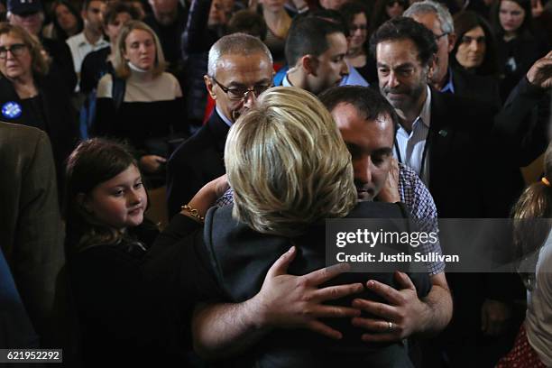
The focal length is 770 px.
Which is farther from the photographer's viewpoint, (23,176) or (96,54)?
(96,54)

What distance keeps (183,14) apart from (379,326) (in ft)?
16.6

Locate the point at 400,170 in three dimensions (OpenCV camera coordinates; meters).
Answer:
(0.37, -0.04, 2.28)

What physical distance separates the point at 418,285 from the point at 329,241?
26cm

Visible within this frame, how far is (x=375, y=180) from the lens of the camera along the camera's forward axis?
190cm

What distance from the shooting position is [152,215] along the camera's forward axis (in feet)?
12.3

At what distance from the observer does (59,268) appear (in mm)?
1911

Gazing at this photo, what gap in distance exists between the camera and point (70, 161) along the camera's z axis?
2229 mm

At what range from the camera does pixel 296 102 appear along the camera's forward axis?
1.54 m

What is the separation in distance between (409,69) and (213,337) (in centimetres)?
167

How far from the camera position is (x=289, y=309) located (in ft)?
5.04

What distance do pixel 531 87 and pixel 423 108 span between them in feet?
1.38

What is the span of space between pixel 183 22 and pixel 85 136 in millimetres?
1625

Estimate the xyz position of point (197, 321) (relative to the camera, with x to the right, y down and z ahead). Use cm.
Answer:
(-17, 30, 169)

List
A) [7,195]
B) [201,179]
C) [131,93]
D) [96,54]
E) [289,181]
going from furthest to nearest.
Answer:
1. [96,54]
2. [131,93]
3. [201,179]
4. [7,195]
5. [289,181]

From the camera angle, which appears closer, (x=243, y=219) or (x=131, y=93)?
(x=243, y=219)

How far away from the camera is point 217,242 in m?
1.61

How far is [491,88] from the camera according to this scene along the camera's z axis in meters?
4.05

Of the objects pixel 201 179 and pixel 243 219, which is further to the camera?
pixel 201 179

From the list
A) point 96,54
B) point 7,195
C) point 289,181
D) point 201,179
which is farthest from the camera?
point 96,54

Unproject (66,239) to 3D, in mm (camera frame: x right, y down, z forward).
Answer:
(-579, 153, 2119)

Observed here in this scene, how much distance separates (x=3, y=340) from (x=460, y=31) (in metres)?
3.55

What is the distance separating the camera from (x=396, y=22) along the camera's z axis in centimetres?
313
